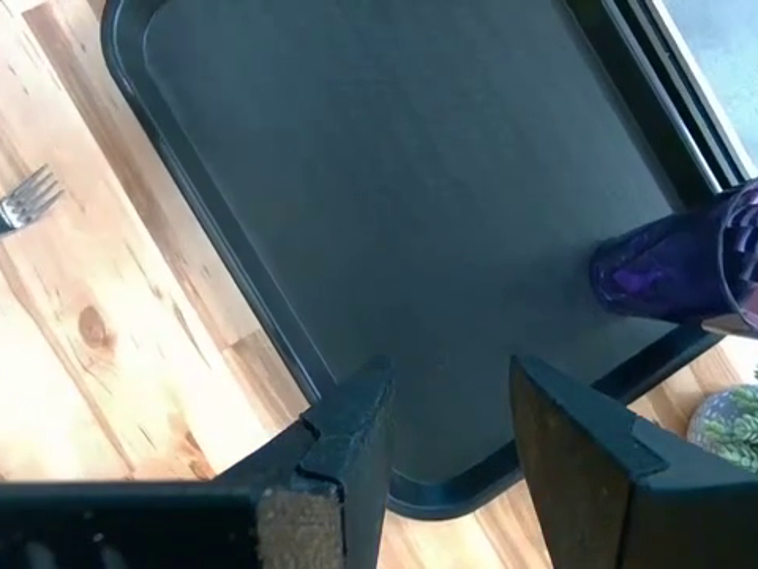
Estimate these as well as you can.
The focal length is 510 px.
To approach the fork at (18, 211) from the side facing the purple cup at (752, 267), do I come in from the right or left, in the camera view? right
From the camera's view, which of right or left makes the statement 'the fork at (18, 211) lies to the ___ of the purple cup at (752, 267)' untrue? right
